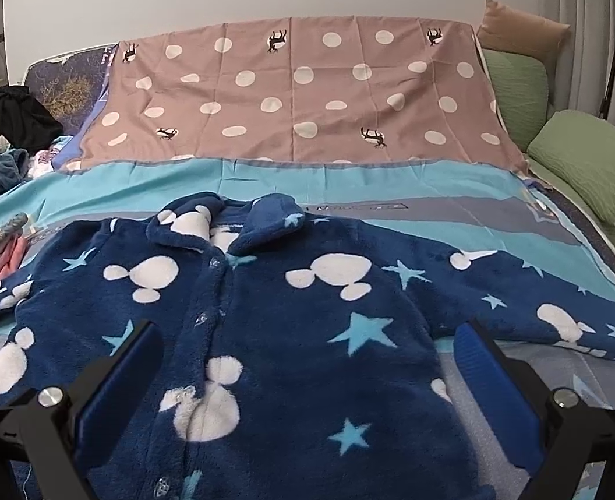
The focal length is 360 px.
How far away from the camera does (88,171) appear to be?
2.642 ft

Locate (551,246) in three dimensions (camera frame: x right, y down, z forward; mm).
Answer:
(398, 2, 488)

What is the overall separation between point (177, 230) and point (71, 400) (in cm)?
35.9

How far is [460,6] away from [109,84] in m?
1.44

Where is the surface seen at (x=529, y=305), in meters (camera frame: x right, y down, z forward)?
(0.230, 0.062, 0.320)

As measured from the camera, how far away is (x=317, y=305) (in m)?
0.33

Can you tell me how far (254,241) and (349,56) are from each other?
1000 mm

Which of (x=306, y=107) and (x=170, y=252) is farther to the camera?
(x=306, y=107)

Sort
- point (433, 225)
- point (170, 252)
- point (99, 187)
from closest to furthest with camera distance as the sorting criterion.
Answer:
1. point (170, 252)
2. point (433, 225)
3. point (99, 187)

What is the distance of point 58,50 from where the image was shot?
115.1cm

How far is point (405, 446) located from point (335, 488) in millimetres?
50

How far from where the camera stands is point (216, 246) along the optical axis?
1.255 feet

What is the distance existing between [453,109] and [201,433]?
1.17 metres

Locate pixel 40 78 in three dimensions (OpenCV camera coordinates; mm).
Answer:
(-1165, -710, 1095)

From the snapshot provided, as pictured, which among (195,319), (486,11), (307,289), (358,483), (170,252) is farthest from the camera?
(486,11)

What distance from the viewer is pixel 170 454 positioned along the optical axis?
18.8 centimetres

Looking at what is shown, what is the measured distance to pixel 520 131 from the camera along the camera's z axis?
113.2cm

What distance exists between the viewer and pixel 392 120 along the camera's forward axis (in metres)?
1.02

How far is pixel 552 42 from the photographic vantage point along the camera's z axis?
1014mm

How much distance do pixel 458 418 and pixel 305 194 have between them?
63.4cm

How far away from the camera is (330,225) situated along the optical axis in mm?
421

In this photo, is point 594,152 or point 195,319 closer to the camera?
point 195,319
